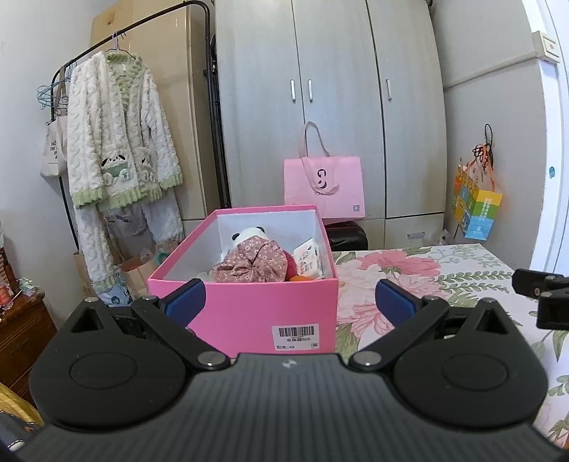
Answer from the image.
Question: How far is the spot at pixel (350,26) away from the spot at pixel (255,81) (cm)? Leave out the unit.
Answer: 50.8

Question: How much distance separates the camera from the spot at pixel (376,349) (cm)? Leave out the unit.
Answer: 6.4

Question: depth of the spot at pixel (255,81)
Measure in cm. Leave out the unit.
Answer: 102.0

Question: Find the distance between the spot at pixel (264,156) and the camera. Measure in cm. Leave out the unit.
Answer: 111.5

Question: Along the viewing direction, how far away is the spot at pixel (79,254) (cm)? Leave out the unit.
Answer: 110.9

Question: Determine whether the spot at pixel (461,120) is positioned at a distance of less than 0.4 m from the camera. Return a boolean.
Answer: False

